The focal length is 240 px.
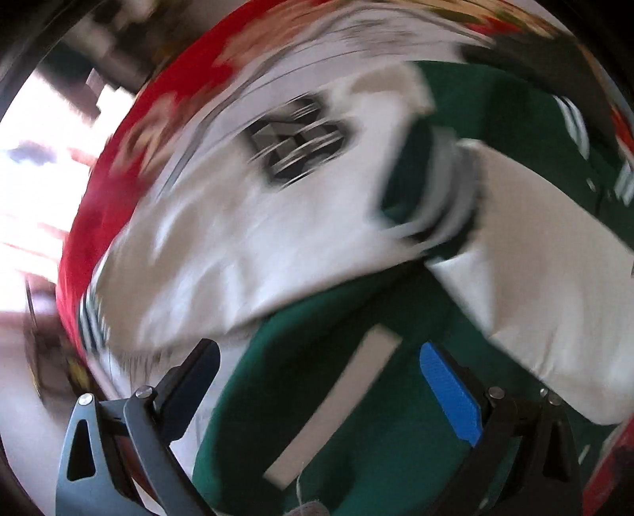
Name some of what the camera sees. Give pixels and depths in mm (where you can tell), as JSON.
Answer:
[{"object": "red patterned blanket", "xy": [91, 222]}, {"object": "white neck label", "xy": [337, 401], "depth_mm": 162}]

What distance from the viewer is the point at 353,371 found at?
166 mm

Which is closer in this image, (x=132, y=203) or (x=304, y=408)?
(x=304, y=408)

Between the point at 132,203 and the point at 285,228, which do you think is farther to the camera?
the point at 132,203

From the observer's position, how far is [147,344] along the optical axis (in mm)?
206

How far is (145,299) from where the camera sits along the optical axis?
210 millimetres

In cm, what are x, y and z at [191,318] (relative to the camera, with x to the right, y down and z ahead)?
(-11.7, 4.3, 19.6)

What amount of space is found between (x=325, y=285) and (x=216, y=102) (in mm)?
301

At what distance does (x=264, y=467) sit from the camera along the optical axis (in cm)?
15.0

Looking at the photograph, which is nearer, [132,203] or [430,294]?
[430,294]

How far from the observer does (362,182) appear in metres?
0.177

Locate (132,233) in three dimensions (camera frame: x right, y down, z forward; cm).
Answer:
(-22.6, -4.5, 22.4)

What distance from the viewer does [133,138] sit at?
284 mm

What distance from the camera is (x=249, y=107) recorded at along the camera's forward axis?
239mm

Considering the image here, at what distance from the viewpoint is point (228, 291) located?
7.56 inches

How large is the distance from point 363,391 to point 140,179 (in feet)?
1.295

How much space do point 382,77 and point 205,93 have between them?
26.2cm

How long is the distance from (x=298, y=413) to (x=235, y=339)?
8.4 centimetres
